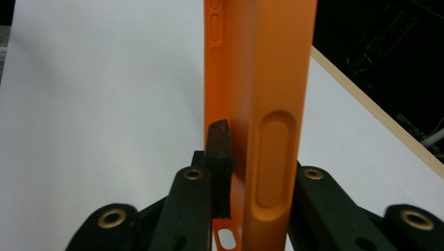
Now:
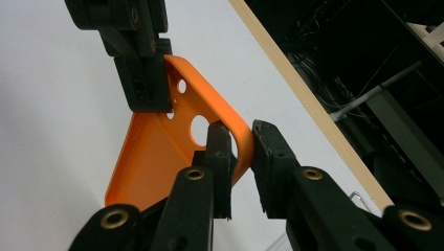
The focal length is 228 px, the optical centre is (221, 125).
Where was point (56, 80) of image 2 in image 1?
[128, 75]
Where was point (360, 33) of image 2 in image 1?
[424, 64]
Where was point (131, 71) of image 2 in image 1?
moved
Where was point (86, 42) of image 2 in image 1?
[155, 50]
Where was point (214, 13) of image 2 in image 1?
hidden
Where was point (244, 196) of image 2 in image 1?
hidden
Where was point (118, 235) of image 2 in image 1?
on the gripper
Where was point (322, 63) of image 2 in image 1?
[379, 99]
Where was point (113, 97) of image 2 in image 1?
[177, 92]
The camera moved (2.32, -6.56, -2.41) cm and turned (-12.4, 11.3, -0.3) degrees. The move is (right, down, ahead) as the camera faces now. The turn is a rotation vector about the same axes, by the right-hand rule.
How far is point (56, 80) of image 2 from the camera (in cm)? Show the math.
Same point in image 1: (128, 75)
Lens distortion: small
Without the rotation = (128, 75) rotated by (12.4, -11.3, 0.3) degrees = (60, 9)
Disparity in y = 9 - 80 = -71 px
Pixels from centre = 9 - 125 = -116 px
Depth = (focal length × move down - pixels from centre × move ahead) / disparity = (228 × (-6.56) - (-116) × (-2.41)) / (-71) = (-1495.68 - 279.56) / (-71) = -1775.24 / (-71) = 25.0 cm
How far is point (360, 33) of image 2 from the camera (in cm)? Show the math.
Same point in image 1: (424, 64)
Lens distortion: small
Without the rotation = (424, 64) rotated by (12.4, -11.3, 0.3) degrees = (367, 21)
Disparity in y = 21 - 33 = -12 px
Pixels from centre = 21 - 125 = -104 px
Depth = (focal length × move down - pixels from centre × move ahead) / disparity = (228 × (-6.56) - (-104) × (-2.41)) / (-12) = (-1495.68 - 250.64) / (-12) = -1746.32 / (-12) = 145.5 cm
